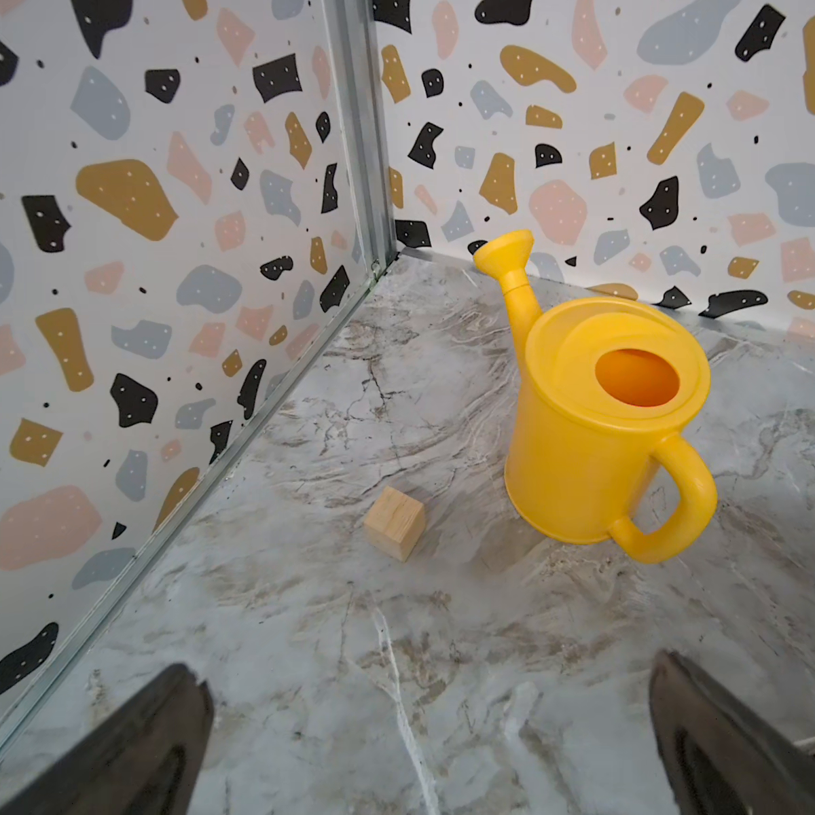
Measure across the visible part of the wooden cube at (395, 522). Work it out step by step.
Physical size ≈ 3.7 cm
Edge pixels: (380, 548), (411, 497)
Size in pixels = √((411 - 380)² + (548 - 497)²) = 60 px
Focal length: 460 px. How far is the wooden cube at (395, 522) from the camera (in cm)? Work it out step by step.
Distance = focal length · physical size / size in pixels = 460 · 3.7 / 60 = 28.4 cm
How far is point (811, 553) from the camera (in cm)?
29.9
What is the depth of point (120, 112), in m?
0.272
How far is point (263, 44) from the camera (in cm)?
34.3
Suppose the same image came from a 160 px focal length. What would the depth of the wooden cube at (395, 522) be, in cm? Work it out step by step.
Distance = focal length · physical size / size in pixels = 160 · 3.7 / 60 = 9.9 cm
